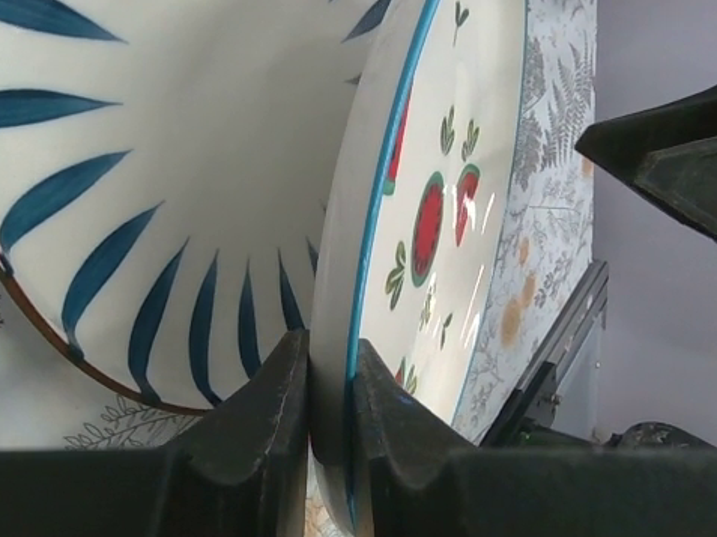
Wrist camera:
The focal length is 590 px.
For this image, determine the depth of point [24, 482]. 3.2 cm from the camera.
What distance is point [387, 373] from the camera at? Around 11.3 cm.
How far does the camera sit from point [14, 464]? 3.2 cm or so.
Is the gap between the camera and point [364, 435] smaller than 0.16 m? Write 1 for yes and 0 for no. 1
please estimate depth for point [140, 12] Looks like 15.2 cm.
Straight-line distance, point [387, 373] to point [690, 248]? 62.2 cm or so.
